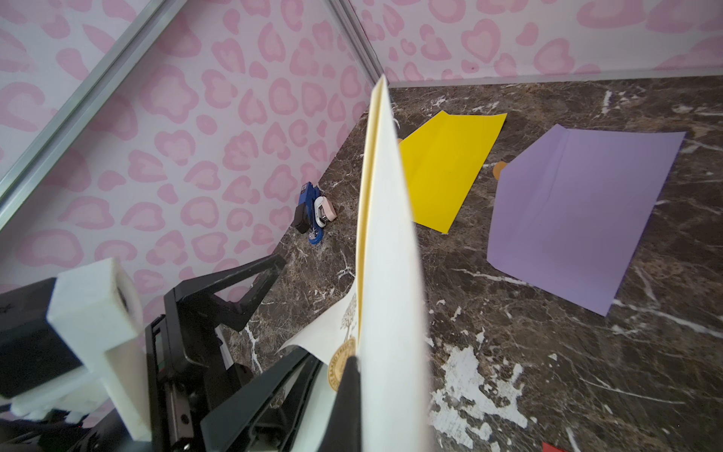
What's the z-distance of point 647,160 from the camera, in cm? Number only.
29.7
What's the z-distance of point 578,219 from the camera, in cm? Number only.
30.9
What's the z-distance of point 340,101 from the camera, in cm? Number only.
66.5
What's the z-distance of point 108,138 from the camera, in cm? Number only.
42.5
What's the z-distance of point 450,17 from the camera, in cm? Number only.
46.3
What's the z-distance of point 128,200 from the camera, in cm? Number only.
46.8
Please tell me the depth of point 472,284 as seen from the camera. (Unit: cm) Number only.
34.3
